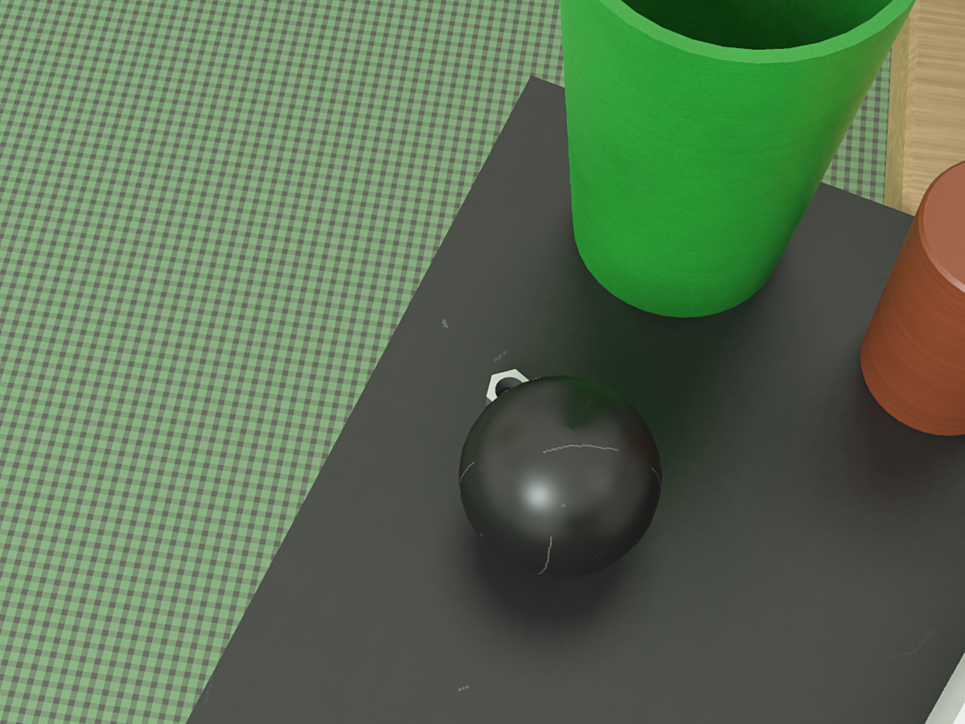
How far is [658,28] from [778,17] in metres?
0.085

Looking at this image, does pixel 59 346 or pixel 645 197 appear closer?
pixel 645 197

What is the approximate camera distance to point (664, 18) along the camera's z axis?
0.418 metres

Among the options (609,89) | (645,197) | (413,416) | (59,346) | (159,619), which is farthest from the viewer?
(59,346)

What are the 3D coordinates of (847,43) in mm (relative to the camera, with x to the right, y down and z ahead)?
(66, -58, 334)

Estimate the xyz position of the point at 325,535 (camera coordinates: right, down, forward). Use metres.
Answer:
(-0.035, 0.038, 0.407)

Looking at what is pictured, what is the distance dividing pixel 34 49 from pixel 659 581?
91.6 cm

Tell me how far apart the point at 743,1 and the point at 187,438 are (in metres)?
0.723

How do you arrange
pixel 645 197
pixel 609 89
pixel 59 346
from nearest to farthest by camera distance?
pixel 609 89 < pixel 645 197 < pixel 59 346

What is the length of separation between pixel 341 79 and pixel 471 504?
0.862 meters

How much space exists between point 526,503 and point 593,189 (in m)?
0.075

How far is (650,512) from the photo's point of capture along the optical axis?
0.383 m

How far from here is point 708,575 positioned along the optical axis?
1.326 ft

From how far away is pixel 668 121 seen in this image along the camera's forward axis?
35.6 cm

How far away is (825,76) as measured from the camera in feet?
1.119

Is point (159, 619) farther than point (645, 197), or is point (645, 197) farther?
point (159, 619)

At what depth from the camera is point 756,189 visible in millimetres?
378

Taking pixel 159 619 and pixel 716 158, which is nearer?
pixel 716 158

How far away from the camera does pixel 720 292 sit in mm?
424

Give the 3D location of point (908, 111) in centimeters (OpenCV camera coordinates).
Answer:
(10.8, -6.3, 46.9)

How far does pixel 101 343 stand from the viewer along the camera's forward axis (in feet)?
3.659

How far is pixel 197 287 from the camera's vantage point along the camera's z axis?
1.135 meters

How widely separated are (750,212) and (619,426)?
0.054m
